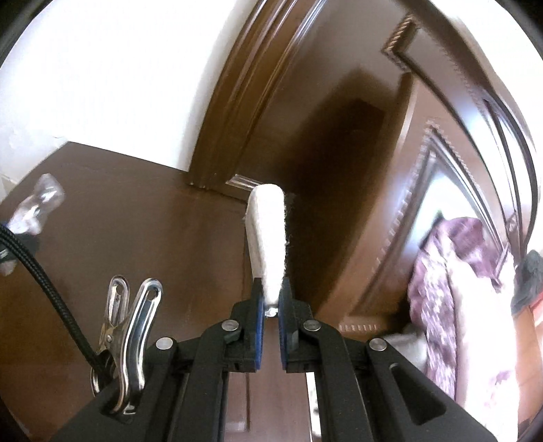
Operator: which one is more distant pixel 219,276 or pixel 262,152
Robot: The farther one is pixel 262,152.
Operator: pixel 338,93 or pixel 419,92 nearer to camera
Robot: Pixel 419,92 is the nearer one.
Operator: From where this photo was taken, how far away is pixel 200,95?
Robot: Roughly 25.7 cm.
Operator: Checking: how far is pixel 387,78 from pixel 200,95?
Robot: Close to 26.8 cm.
